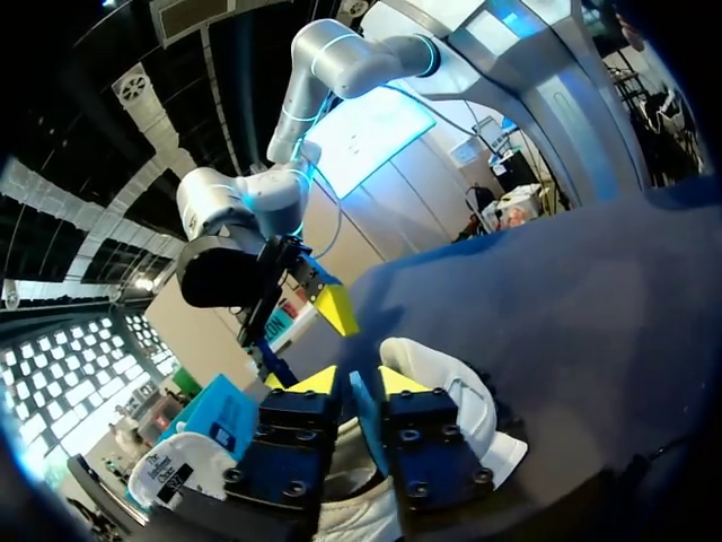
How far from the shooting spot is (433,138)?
8.342 ft

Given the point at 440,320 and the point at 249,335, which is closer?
the point at 249,335

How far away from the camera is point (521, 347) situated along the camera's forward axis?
0.183 meters

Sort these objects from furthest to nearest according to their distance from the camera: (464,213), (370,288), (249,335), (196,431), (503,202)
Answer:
1. (464,213)
2. (503,202)
3. (370,288)
4. (196,431)
5. (249,335)

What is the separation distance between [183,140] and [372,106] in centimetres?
509.9

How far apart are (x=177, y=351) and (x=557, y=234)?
2.956m

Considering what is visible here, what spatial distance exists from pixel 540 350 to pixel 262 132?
6.978 m

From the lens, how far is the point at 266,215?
0.334 meters

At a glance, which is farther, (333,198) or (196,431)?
(333,198)

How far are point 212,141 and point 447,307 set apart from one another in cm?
671.1

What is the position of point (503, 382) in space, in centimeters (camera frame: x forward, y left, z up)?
(17.0, -12.9, -9.4)

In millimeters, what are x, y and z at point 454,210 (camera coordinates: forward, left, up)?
(2540, -1099, 764)

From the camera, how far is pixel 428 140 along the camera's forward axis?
2.509 meters

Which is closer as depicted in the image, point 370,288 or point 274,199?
point 274,199

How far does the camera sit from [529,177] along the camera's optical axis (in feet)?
6.048

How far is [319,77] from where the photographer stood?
319 millimetres

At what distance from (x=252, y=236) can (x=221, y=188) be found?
103 millimetres

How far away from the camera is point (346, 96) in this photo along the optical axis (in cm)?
34.2

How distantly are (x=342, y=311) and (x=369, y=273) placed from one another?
2.565ft

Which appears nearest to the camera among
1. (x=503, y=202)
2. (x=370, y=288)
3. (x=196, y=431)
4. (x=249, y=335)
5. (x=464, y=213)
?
(x=249, y=335)

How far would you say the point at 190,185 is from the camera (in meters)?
0.273

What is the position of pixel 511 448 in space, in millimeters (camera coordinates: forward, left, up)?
(103, -102, -115)

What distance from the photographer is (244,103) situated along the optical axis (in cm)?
387.0
